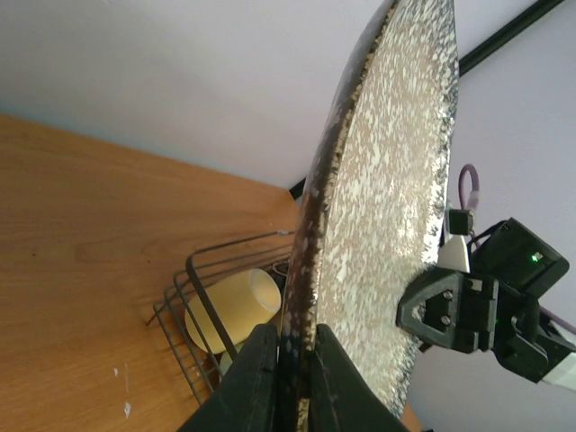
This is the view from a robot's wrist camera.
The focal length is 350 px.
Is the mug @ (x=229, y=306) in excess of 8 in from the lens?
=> yes
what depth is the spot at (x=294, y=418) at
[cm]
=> Somewhere near 7.2 cm.
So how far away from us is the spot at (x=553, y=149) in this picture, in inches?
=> The spot at (x=553, y=149) sits about 30.1 in away.
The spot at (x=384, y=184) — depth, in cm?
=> That's 16.3 cm.
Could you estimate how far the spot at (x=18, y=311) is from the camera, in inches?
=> The camera is 12.7 in from the spot at (x=18, y=311).
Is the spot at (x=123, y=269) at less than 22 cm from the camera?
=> no
